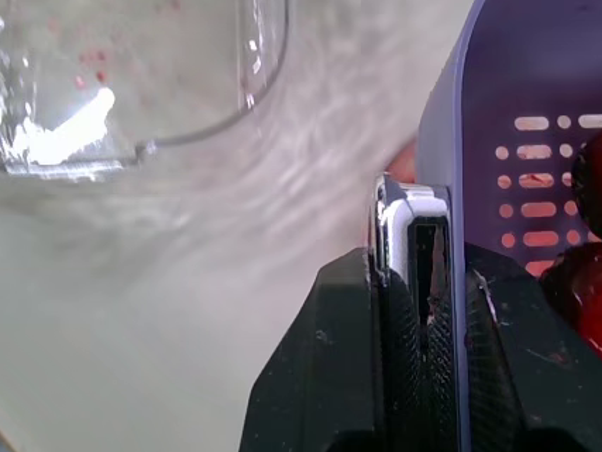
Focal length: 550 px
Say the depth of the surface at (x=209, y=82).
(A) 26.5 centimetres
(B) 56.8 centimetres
A

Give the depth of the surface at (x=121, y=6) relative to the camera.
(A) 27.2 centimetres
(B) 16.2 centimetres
A

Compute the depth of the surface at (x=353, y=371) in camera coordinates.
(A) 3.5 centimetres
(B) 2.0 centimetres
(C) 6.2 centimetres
C

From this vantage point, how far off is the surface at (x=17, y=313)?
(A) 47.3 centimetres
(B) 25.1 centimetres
B

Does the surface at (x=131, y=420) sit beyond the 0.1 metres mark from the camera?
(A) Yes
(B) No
A

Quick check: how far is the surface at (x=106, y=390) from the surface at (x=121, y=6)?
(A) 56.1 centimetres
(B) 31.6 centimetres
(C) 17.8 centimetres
C

